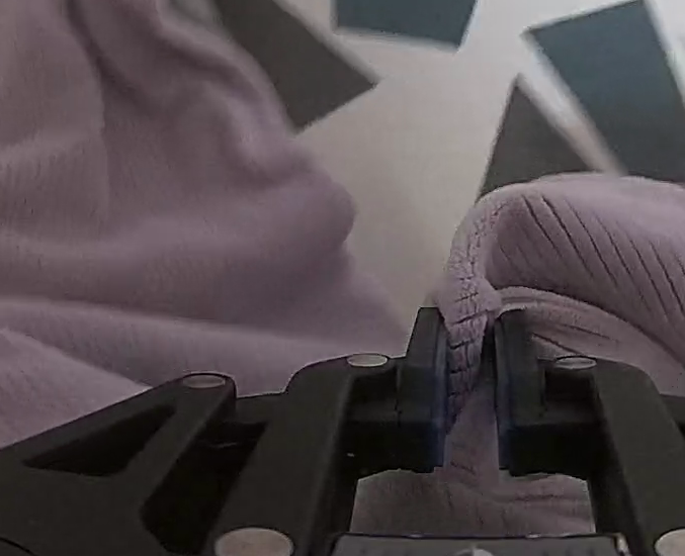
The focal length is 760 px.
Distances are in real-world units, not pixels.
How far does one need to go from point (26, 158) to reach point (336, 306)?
0.117 meters

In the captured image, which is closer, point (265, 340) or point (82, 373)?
point (82, 373)

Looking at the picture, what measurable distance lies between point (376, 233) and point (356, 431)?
19.4 centimetres

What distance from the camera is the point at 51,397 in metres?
0.202

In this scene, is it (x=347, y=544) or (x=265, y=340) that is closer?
(x=347, y=544)

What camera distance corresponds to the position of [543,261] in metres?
0.140

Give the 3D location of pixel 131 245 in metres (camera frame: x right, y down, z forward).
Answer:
(-0.068, -0.009, 0.237)

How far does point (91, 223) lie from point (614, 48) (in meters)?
0.291

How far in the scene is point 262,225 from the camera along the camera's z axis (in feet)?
0.823

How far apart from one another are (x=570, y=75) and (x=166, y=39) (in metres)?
0.208

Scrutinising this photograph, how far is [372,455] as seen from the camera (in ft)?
0.332

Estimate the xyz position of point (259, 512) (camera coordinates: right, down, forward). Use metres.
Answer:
(-0.009, 0.023, 0.072)

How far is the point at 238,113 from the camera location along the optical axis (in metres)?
0.263

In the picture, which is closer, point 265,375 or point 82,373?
point 82,373

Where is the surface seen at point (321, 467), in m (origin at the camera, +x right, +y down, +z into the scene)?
(-0.003, 0.020, 0.079)

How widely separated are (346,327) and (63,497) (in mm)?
194

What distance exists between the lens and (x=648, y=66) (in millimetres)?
380

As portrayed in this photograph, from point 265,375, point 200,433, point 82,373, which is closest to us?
point 200,433

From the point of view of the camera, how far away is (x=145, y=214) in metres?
0.245

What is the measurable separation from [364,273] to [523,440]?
0.182 m

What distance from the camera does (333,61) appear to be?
316 millimetres

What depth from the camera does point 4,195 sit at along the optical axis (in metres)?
0.224

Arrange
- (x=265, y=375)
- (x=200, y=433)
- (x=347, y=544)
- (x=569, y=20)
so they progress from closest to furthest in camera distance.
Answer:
(x=347, y=544)
(x=200, y=433)
(x=265, y=375)
(x=569, y=20)
